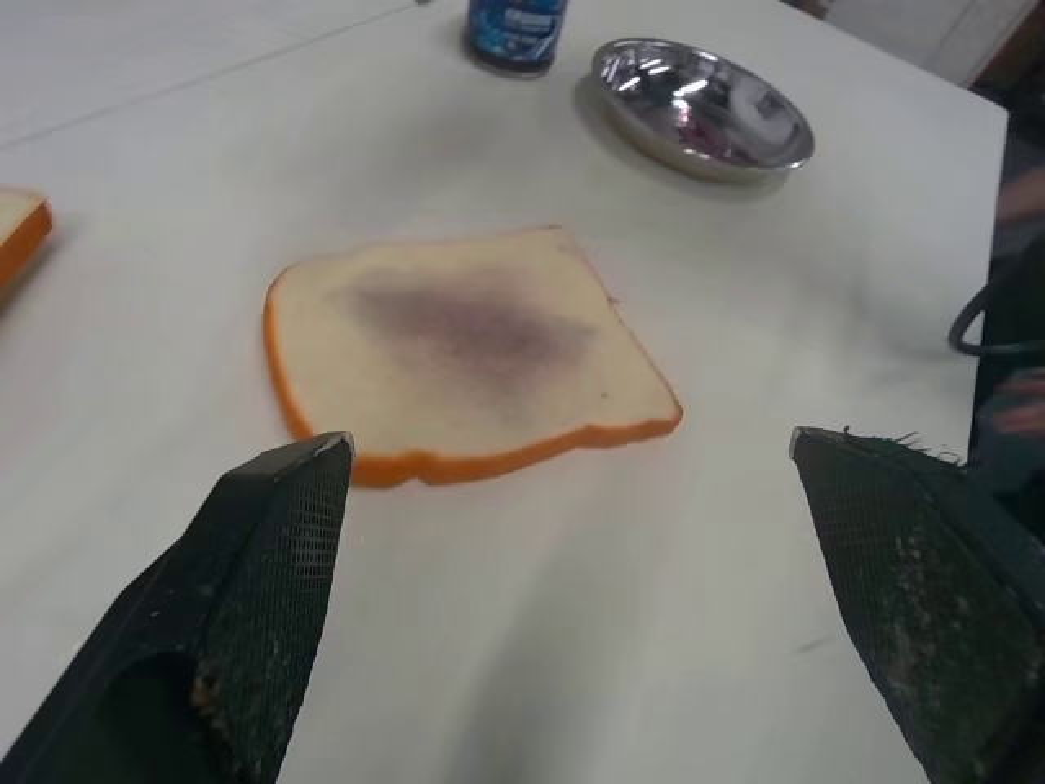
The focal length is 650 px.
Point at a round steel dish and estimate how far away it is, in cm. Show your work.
Location: (698, 113)
Edge pixels: (595, 57), (798, 166)
Span in the image = √((798 - 595)² + (166 - 57)²) = 230 px
Physical span ≈ 13.4 cm
Distance = focal length × physical span / span in the image = 650 × 13.4 / 230 = 37.9 cm
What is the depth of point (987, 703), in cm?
6.1
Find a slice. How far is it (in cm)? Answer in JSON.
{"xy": [480, 358], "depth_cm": 22.7}
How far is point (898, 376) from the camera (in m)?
0.304
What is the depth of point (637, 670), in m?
0.185
